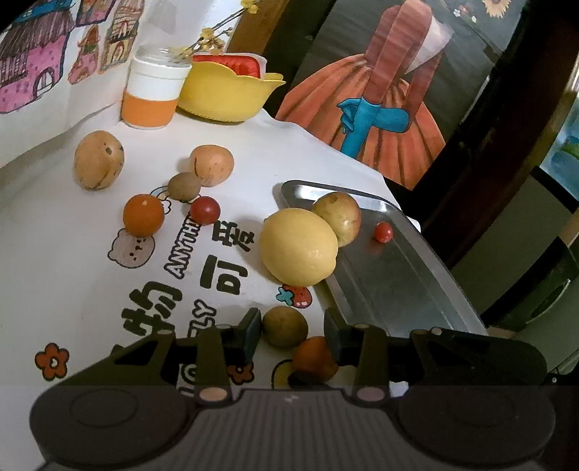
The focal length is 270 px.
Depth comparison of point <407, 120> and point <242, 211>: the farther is point <407, 120>.
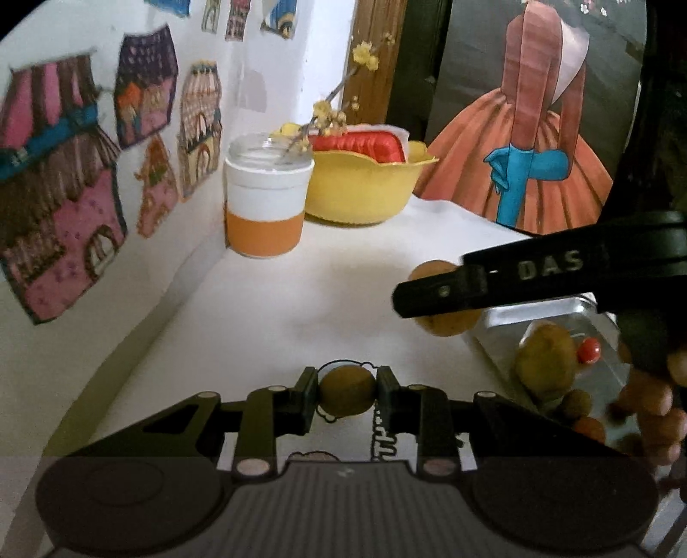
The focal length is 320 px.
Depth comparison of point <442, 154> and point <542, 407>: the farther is point <442, 154>.
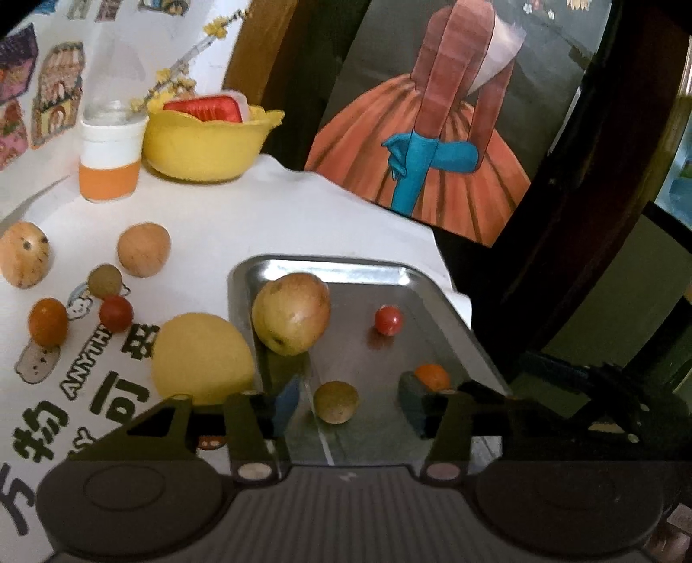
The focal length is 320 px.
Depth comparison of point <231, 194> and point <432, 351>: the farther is point <231, 194>.
